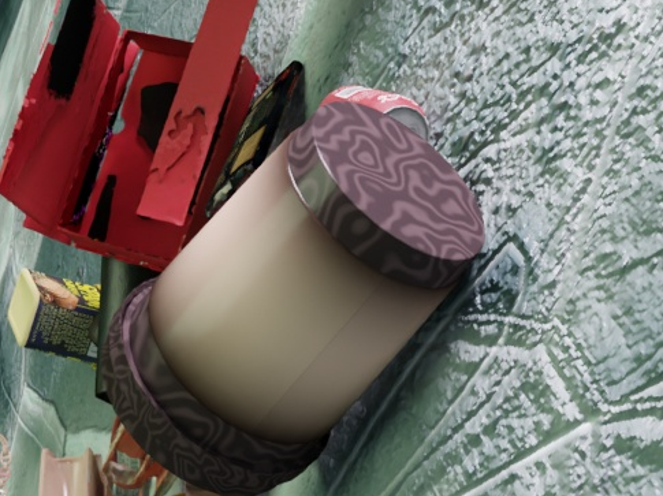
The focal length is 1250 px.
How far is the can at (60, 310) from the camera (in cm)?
148.5
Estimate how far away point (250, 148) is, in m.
1.065
